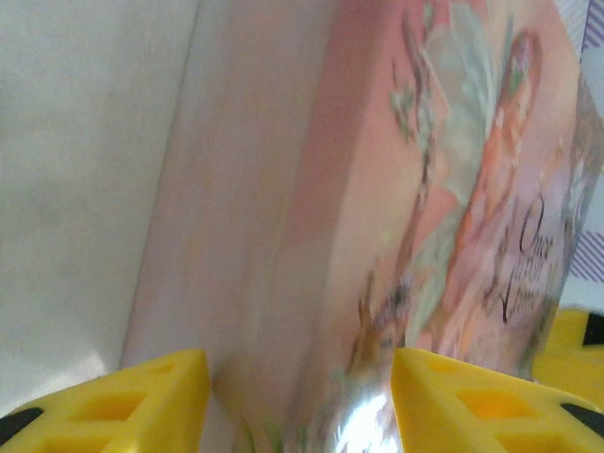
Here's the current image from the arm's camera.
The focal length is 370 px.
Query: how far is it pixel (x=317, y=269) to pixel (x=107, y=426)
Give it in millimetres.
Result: 45 millimetres
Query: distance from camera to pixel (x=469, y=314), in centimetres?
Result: 12.5 centimetres
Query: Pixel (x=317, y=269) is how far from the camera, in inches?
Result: 2.9 inches
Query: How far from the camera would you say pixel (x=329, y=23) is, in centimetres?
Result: 7.6 centimetres
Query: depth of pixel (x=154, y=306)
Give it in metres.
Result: 0.118 metres
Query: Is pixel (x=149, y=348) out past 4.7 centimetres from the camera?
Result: Yes
